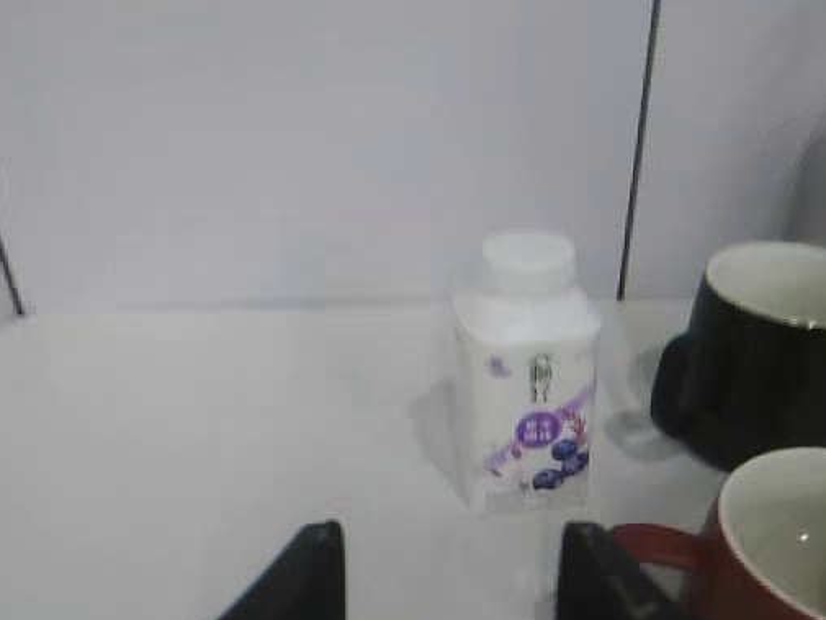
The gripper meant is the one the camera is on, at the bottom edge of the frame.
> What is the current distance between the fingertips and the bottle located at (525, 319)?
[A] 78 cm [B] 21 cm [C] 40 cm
B
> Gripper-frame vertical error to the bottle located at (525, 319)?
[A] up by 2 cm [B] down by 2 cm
B
